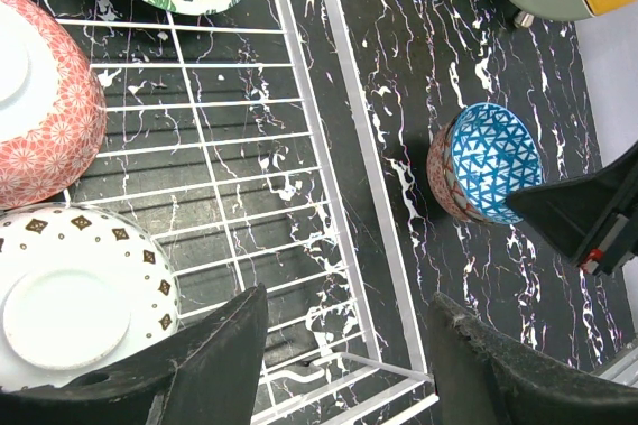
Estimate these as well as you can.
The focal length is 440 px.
Input: What's the sideways direction that gets the gripper in line with the pink bowl at (53, 119)?
A. right B. left
Output: B. left
Input: Moving the gripper 150 mm ahead, are its fingertips left short of the pink bowl at (53, 119)?
A. Yes B. No
Output: B. No
